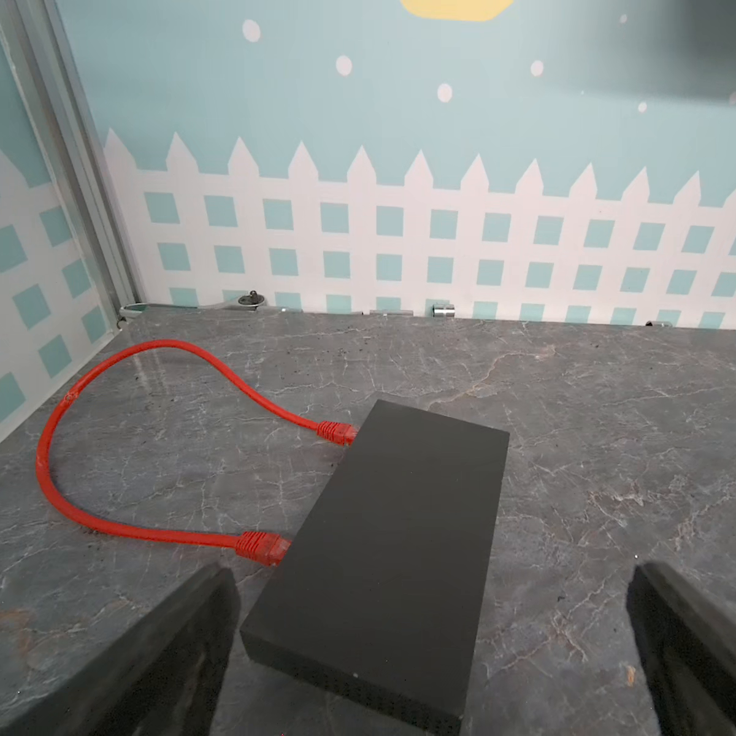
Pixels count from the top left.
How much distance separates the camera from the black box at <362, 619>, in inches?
7.3 inches
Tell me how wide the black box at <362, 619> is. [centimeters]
9.9 centimeters
